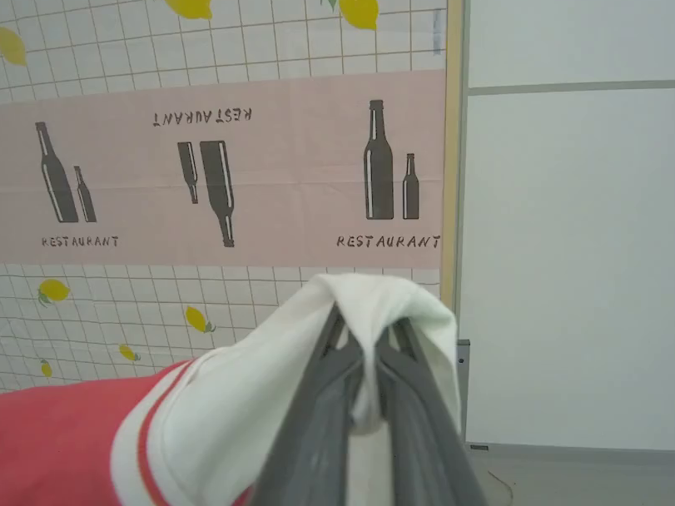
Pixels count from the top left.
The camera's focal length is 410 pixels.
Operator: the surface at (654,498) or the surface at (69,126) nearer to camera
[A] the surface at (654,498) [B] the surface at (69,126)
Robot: B
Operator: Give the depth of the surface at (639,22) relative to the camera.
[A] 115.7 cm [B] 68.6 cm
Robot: B
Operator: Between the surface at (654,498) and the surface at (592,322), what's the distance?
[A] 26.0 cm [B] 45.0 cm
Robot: B
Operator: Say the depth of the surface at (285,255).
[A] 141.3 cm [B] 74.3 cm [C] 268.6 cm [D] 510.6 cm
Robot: B
